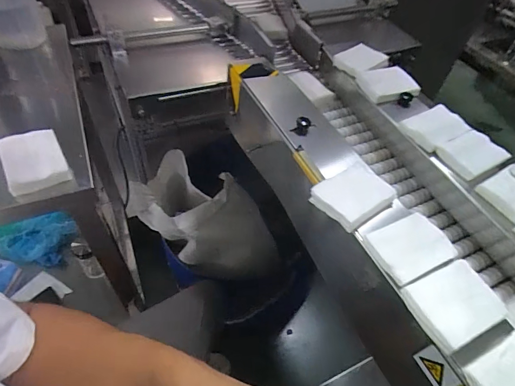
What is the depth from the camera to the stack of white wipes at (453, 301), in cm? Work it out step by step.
Edges: (421, 326), (486, 284)
Real size parallel to the image plane ≈ 8.9 cm
Size in the image = √((486 - 421)² + (326 - 284)²) = 77 px
Focal length ≈ 350 px
Depth = focal length · real size / size in the image = 350 · 8.9 / 77 = 40.5 cm
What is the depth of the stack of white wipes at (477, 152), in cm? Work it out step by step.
Edges: (435, 151), (511, 156)
Real size parallel to the image plane ≈ 12.6 cm
Size in the image = √((511 - 435)² + (156 - 151)²) = 76 px
Depth = focal length · real size / size in the image = 350 · 12.6 / 76 = 58.0 cm
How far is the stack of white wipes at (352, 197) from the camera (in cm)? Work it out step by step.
Edges: (309, 200), (396, 192)
Real size parallel to the image plane ≈ 12.2 cm
Size in the image = √((396 - 309)² + (200 - 192)²) = 87 px
Depth = focal length · real size / size in the image = 350 · 12.2 / 87 = 49.1 cm
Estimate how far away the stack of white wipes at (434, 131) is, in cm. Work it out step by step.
Edges: (398, 123), (471, 129)
Real size parallel to the image plane ≈ 12.7 cm
Size in the image = √((471 - 398)² + (129 - 123)²) = 73 px
Depth = focal length · real size / size in the image = 350 · 12.7 / 73 = 60.9 cm
